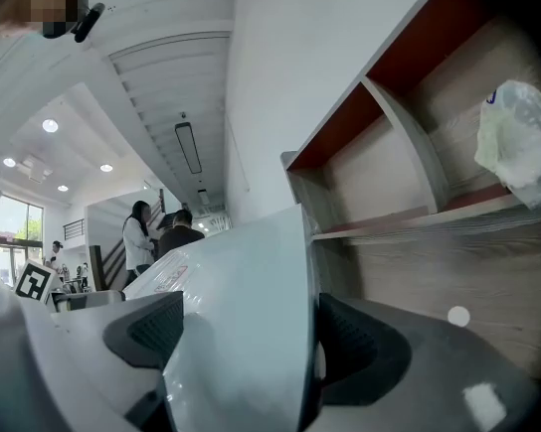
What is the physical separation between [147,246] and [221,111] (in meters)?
1.946

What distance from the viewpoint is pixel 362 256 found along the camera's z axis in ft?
1.310

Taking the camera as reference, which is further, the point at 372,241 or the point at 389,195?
the point at 372,241

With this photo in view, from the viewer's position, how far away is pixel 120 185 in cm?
447.1

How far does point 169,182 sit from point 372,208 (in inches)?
134.28

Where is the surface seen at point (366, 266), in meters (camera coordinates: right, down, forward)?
(0.280, 0.142, 0.390)

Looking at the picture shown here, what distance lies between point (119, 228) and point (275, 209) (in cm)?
372.6

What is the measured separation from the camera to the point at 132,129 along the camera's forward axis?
1255 mm

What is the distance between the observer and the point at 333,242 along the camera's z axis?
0.440 meters

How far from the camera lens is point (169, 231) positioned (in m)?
1.164

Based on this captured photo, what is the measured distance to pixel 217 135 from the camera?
220.0 cm

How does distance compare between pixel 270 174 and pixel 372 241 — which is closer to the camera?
pixel 372 241

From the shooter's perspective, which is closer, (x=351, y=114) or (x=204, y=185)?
(x=351, y=114)

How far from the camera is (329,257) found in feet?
1.397

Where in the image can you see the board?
[247, 357]

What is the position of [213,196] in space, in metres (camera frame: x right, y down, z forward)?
(-1.793, -0.644, 4.511)

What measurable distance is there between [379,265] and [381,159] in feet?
0.865

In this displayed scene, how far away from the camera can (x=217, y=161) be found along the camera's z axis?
9.505 feet
